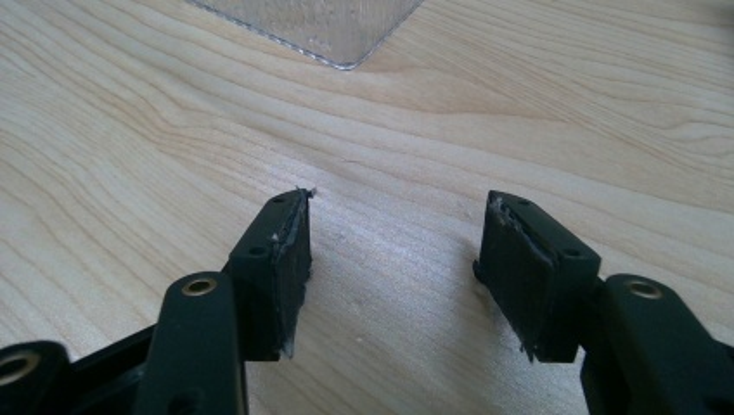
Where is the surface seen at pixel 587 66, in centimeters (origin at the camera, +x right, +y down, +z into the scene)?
(8.9, -5.7, 15.1)

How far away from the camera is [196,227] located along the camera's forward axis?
0.377ft

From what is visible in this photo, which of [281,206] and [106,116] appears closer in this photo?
[281,206]

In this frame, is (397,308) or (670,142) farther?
(670,142)

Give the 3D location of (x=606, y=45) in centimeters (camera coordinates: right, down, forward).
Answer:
(10.1, -6.8, 15.7)

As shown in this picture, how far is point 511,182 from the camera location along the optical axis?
123mm

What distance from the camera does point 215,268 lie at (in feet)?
0.355

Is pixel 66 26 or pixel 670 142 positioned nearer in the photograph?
pixel 670 142

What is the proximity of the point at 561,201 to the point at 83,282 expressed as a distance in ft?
0.477

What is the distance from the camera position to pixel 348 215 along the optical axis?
0.384 feet

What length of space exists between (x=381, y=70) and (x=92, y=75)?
0.114 meters

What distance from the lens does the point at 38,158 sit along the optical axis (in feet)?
0.418

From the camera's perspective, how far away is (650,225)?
11.5 centimetres

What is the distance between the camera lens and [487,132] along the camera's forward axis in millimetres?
134

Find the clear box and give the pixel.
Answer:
(321, 26)

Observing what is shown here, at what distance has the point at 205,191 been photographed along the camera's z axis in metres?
0.121

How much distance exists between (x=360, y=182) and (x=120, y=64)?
113 millimetres

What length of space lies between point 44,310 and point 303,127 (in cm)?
9.3
